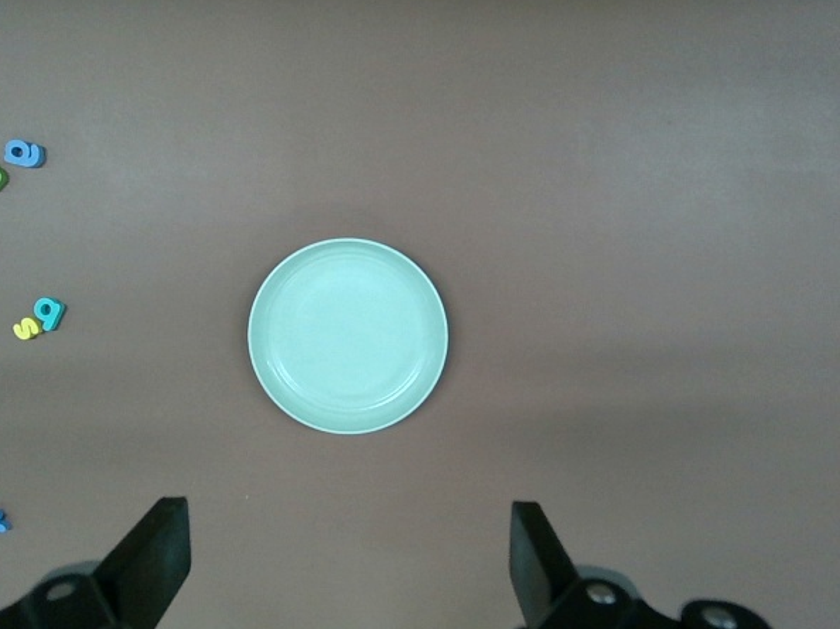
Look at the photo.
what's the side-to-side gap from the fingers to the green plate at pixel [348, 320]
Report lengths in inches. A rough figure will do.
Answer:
left by 1 inch
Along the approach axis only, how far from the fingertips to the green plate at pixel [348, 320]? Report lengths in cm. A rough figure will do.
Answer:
40 centimeters
